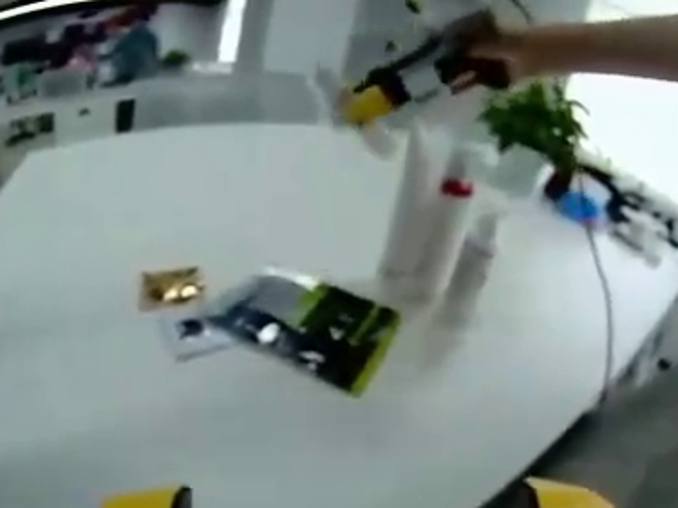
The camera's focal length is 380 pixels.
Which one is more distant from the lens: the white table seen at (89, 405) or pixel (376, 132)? pixel (376, 132)
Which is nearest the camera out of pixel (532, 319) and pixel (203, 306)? pixel (203, 306)
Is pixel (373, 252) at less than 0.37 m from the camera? No
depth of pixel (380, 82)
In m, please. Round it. 0.34
